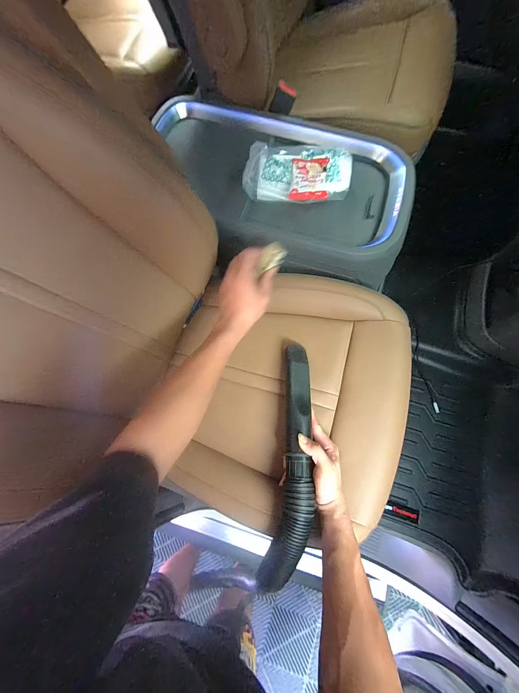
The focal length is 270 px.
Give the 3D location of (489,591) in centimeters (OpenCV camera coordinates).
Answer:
(54.6, 58.0, 62.9)

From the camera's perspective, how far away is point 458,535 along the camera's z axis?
700 mm

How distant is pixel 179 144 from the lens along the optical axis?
2.203ft

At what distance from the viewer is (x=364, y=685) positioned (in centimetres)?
26.9

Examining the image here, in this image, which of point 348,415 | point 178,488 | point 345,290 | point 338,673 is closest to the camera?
point 338,673

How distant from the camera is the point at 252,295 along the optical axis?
0.450m

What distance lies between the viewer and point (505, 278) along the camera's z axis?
2.307 ft

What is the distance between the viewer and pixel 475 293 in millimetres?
799

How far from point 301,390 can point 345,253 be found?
0.350 metres

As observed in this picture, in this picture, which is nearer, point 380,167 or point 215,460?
point 215,460

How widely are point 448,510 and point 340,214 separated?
2.708ft

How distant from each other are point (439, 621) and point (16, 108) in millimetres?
1441

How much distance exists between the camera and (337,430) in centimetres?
50.3

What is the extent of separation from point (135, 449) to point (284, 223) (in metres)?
0.553

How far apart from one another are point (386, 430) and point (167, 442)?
0.392m

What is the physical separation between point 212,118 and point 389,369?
720mm

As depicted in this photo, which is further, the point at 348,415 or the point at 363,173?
the point at 363,173

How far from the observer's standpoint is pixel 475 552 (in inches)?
26.25

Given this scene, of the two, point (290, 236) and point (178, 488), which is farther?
point (290, 236)

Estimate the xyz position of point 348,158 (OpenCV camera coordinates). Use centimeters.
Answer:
(18.8, -39.5, 55.9)

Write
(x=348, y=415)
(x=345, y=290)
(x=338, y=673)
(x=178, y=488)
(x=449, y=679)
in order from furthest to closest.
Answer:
(x=449, y=679) > (x=345, y=290) > (x=348, y=415) > (x=178, y=488) > (x=338, y=673)

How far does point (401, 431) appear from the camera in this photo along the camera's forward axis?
19.92 inches

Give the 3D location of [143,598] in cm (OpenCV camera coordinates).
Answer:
(-24.6, 53.4, 56.3)
